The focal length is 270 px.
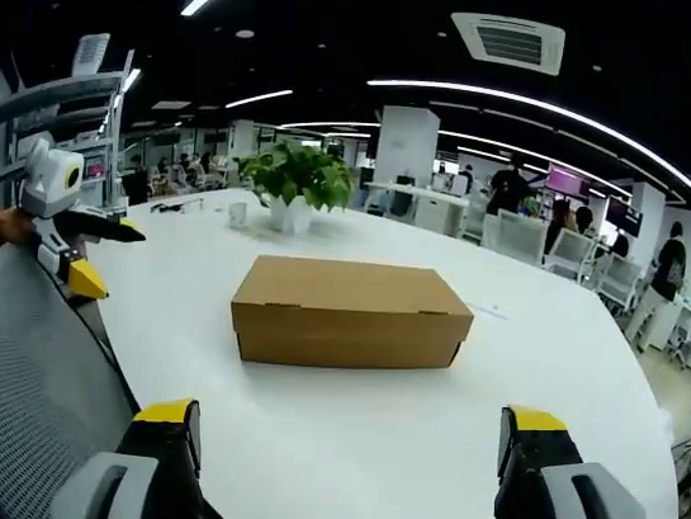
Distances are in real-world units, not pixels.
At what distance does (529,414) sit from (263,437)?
0.780 ft

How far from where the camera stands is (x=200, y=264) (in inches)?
22.55

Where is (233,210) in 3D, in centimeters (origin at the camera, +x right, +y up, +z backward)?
(-38.3, 17.5, -85.9)

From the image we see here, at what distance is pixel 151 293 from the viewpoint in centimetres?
42.3

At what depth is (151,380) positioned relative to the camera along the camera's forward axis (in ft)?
0.799

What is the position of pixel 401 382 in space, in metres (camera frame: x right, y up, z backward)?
(0.071, -0.156, -0.311)

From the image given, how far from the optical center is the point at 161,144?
4775mm

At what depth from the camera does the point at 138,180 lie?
212.1cm

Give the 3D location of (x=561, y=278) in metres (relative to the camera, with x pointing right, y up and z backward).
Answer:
(0.890, -0.057, -0.846)

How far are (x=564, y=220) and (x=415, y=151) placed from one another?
154.43 inches

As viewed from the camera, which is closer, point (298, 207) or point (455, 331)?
point (455, 331)

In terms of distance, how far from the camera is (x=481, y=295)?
1.943 ft

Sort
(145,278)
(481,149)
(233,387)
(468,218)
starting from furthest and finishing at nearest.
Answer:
(481,149), (468,218), (145,278), (233,387)

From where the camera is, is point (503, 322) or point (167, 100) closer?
point (503, 322)

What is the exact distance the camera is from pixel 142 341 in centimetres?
30.0

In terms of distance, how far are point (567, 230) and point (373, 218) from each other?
205.1cm

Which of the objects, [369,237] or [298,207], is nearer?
[298,207]

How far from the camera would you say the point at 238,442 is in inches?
7.94

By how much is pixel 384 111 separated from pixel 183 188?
4.593 m

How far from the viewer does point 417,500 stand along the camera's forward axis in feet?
0.524

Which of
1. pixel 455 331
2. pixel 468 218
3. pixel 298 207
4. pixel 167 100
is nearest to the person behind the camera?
pixel 455 331

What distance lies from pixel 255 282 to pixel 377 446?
0.241m

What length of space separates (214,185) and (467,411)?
17.609 feet
